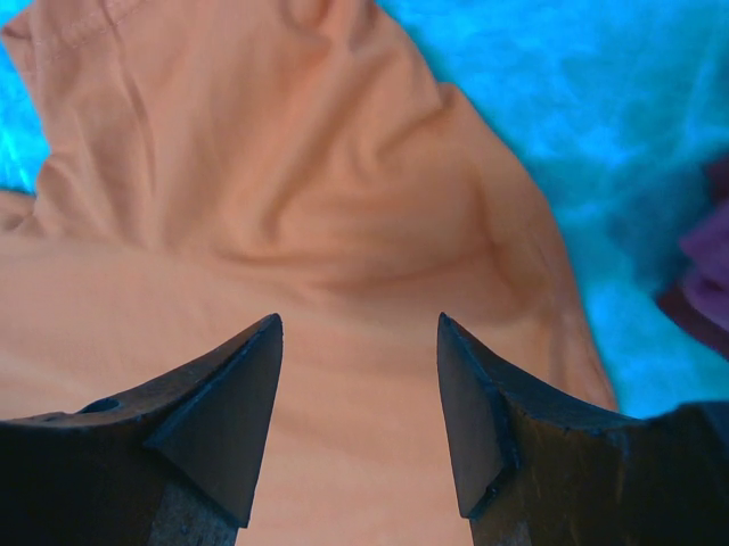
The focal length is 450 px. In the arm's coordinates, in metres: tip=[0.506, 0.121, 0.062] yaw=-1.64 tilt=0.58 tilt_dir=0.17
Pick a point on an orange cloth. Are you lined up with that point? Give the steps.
Orange cloth: at (259, 158)
Where the gripper would land: (378, 280)
Error right in the image ≈ -0.049 m
Error up in the image ≈ 0.051 m
Image right, in the arm's axes = (cos(yaw), sin(yaw)) = (cos(-1.64), sin(-1.64)) = (-0.069, -0.998)
Image up, in the arm's axes = (-sin(yaw), cos(yaw)) = (0.998, -0.069)
Move = error right × image right + error up × image up = -0.049 × (-0.069, -0.998) + 0.051 × (0.998, -0.069) = (0.054, 0.045) m
Goal = tip + move = (0.506, 0.121) + (0.054, 0.045) = (0.560, 0.166) m
Distance to move = √(0.054² + 0.045²) = 0.070 m
Lined up (within 0.02 m)? 0.070 ≥ 0.02, so no
